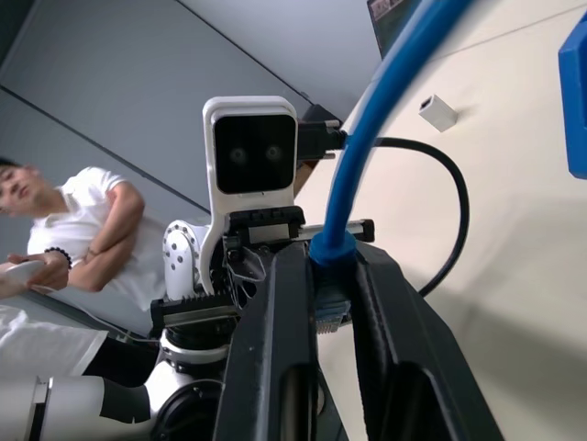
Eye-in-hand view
distance camera the surface at <165, 409>
Round it. Answer: 28 centimetres
Give the pixel coordinates of a person. It may not be in the frame, in which case answer 'n/a'. Answer: <83, 239>
